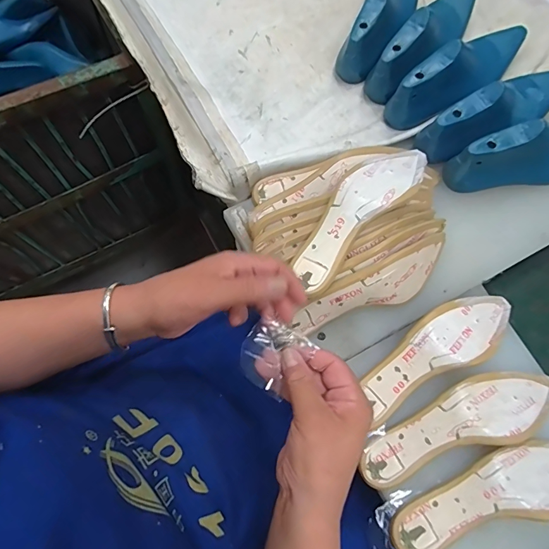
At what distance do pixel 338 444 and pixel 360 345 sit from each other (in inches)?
8.03

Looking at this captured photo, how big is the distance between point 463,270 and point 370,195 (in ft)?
0.584

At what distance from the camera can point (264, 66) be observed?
0.608 m

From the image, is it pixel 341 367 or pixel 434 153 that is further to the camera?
pixel 434 153

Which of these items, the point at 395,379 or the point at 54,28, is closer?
the point at 395,379

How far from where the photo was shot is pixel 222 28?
2.047 ft

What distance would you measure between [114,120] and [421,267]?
1.941 feet

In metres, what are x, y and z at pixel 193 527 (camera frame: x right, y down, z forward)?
(-0.062, 0.196, 0.307)

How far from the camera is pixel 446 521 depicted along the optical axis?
412mm

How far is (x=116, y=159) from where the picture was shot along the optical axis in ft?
2.689

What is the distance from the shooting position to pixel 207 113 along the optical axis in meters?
0.565

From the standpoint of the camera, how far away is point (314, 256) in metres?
0.447

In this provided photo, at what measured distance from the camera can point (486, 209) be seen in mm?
550

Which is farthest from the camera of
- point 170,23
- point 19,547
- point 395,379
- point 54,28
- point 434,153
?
point 54,28

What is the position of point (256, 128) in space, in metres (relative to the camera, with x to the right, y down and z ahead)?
(-0.026, -0.206, 0.564)

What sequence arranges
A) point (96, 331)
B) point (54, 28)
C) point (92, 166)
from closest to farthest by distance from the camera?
point (96, 331)
point (92, 166)
point (54, 28)

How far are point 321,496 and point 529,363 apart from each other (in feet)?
1.163

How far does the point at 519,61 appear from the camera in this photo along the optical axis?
61.5 cm

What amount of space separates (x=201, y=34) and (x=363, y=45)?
0.251 m

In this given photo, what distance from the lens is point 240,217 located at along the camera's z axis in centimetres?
52.6

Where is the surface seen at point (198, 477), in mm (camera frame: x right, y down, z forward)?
(-64, 171, 337)

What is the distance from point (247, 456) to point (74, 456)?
0.194m

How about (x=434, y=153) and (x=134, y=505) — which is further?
(x=434, y=153)
